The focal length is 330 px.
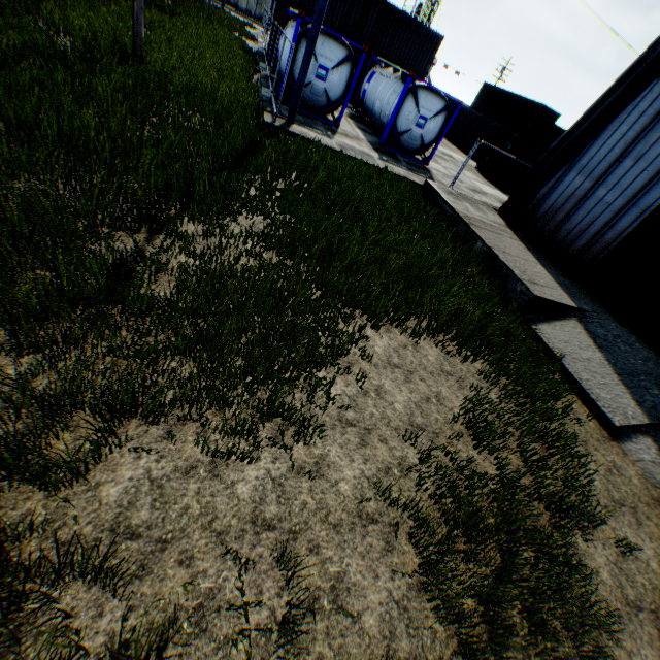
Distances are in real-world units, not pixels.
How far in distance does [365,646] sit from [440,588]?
84 cm

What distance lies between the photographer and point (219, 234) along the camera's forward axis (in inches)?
210

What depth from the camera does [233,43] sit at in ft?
68.8

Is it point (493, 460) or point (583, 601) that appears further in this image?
point (493, 460)

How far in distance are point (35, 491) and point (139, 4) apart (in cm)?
1253

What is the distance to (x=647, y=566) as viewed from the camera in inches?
158

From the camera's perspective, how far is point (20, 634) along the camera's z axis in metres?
1.88

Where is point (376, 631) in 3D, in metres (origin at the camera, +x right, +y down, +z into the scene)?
(0.36, 2.31, 2.53)

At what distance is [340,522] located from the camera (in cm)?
300

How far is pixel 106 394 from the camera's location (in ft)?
9.62

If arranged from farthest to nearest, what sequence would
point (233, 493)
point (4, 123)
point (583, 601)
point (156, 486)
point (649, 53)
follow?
point (649, 53)
point (4, 123)
point (583, 601)
point (233, 493)
point (156, 486)

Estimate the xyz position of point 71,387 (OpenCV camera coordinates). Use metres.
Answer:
(-2.30, 0.51, 2.93)

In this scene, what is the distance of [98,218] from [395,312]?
14.9 feet

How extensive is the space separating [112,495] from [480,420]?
4416 millimetres

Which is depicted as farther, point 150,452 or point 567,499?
point 567,499

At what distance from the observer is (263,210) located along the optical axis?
659cm

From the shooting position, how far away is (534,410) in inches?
205

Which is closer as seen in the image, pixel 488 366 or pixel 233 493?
pixel 233 493

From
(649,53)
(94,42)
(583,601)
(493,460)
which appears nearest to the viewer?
(583,601)

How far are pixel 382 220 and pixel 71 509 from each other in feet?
26.4

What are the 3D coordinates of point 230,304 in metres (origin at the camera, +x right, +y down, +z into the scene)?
(-1.29, -0.33, 4.27)

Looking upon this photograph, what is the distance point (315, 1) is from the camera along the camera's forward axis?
74.1ft

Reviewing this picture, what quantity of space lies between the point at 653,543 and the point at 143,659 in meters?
5.90
